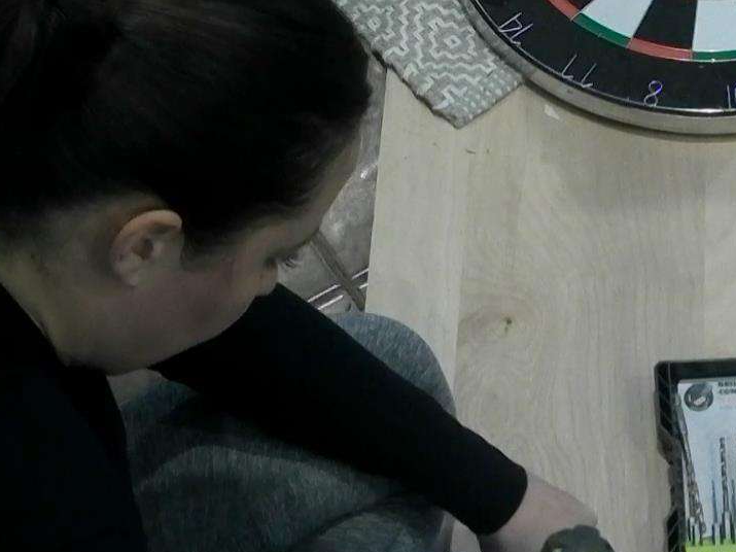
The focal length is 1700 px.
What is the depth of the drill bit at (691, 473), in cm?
179.6
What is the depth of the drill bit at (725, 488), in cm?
180.9
